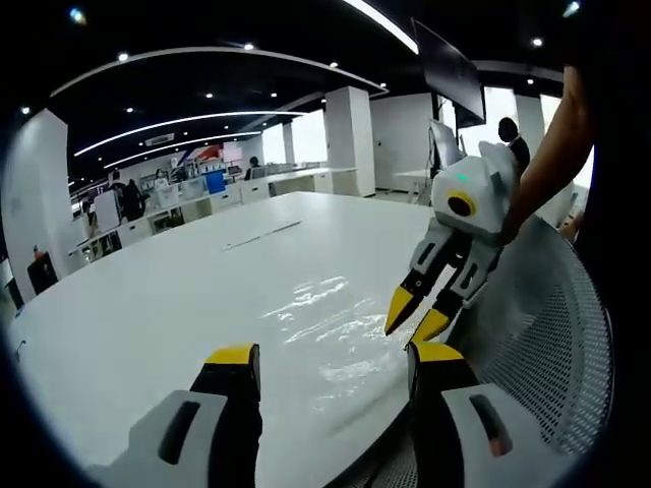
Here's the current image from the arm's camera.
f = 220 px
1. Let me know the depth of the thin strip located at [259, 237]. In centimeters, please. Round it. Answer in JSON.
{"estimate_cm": 66}
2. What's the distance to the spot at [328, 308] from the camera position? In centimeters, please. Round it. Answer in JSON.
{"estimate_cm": 33}
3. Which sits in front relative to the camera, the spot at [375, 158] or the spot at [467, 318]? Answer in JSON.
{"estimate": "spot at [467, 318]"}
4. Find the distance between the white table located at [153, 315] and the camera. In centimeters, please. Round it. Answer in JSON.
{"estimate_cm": 30}
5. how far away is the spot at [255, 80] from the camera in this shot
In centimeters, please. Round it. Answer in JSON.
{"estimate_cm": 335}
